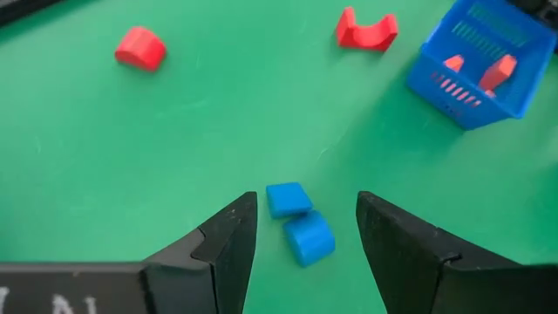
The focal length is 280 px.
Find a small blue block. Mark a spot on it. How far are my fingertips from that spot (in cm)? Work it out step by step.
Where the fingertips would meet: at (307, 209), depth ≈ 11.0 cm
Small blue block: at (310, 238), depth ≈ 21.5 cm
Forward = object depth − fingertip depth = 21.5 − 11.0 = 10.5 cm
Right of the fingertips ≈ 1.2 cm
Down from the fingertips ≈ 4.1 cm
Distance = √(forward² + right² + down²) = √(10.5² + 1.2² + 4.1²) = 11.3 cm
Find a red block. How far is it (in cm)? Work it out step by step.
Position in the image: (140, 51)
Opposite edges: (134, 64), (150, 32)
Apparent size = √((150 − 134)² + (64 − 32)²) = 36 px
Physical size ≈ 3.4 cm
Depth = focal length × physical size / apparent size = 280 × 3.4 / 36 = 26.4 cm
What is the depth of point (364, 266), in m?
0.233
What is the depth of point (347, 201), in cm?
25.3
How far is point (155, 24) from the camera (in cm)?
29.1
